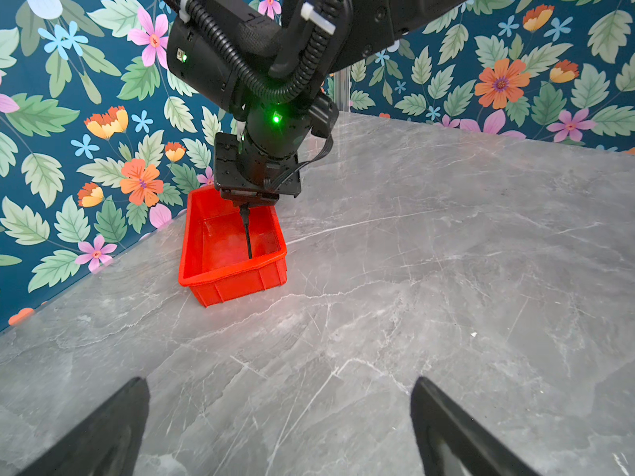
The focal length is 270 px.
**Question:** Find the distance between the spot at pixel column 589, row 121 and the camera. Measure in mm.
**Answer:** About 536 millimeters.

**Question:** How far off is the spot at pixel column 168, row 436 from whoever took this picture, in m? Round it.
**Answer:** Approximately 0.24 meters.

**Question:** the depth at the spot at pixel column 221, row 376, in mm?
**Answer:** 277 millimeters, roughly.

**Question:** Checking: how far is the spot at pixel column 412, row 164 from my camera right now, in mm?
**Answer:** I'd say 551 millimeters.

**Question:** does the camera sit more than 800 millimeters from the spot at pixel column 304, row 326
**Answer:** No.

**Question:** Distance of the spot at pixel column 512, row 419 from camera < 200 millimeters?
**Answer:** No.

